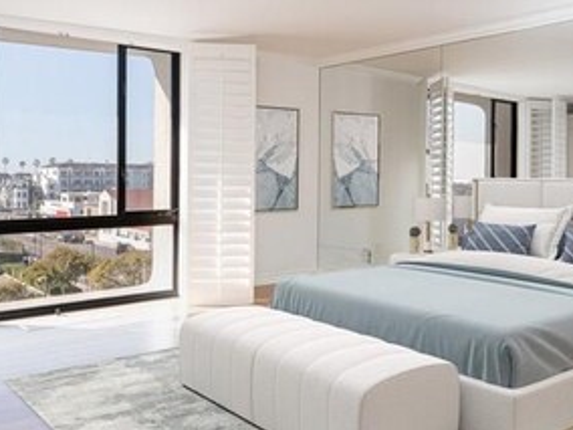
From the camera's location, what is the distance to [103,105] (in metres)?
5.30

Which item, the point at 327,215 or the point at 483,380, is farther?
the point at 327,215

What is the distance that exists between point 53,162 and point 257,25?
6.85 ft

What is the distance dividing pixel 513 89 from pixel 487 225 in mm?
1168

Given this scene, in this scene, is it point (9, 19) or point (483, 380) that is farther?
point (9, 19)

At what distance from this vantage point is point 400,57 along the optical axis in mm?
6006

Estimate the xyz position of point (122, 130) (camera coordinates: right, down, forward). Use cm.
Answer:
(-151, -77, 540)

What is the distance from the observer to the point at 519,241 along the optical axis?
473cm

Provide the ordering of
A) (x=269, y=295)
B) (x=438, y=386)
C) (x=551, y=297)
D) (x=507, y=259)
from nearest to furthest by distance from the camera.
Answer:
1. (x=438, y=386)
2. (x=551, y=297)
3. (x=507, y=259)
4. (x=269, y=295)

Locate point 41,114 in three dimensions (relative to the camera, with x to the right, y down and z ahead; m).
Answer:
(-2.07, -0.85, 4.89)

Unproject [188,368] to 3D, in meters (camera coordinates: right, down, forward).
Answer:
(-0.56, 0.86, 3.45)

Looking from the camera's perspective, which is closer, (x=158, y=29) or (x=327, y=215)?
(x=158, y=29)

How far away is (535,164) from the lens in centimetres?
516

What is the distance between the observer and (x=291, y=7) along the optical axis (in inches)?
182

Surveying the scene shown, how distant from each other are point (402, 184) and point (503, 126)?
3.62 ft

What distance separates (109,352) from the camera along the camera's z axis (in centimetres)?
412

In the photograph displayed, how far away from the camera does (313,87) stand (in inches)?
266

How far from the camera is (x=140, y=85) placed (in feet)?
18.2

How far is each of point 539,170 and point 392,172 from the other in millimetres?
1389

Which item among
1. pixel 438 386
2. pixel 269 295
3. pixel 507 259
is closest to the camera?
pixel 438 386

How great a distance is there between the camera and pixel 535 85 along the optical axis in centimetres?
517

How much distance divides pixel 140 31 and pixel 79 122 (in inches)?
37.8

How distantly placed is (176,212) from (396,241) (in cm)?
212
